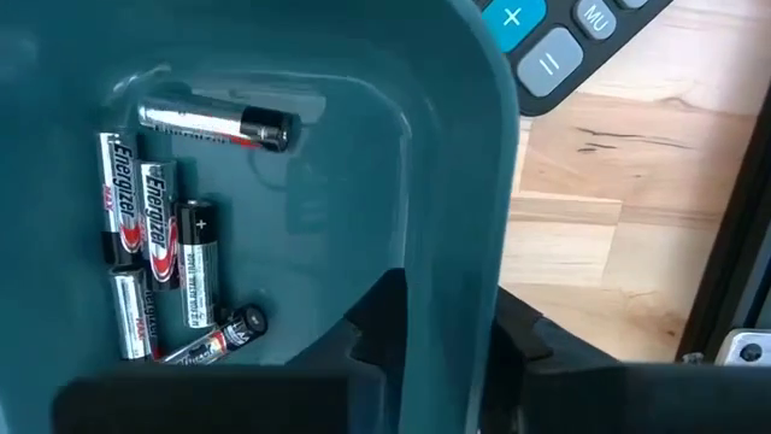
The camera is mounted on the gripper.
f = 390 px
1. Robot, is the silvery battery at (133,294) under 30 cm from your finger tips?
yes
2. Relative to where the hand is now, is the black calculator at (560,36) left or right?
right
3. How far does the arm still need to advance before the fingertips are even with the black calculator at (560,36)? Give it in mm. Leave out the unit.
55
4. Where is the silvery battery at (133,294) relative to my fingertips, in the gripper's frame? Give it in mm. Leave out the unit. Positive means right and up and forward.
[-107, -21, 31]
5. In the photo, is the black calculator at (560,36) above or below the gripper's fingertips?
above
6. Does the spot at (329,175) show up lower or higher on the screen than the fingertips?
higher
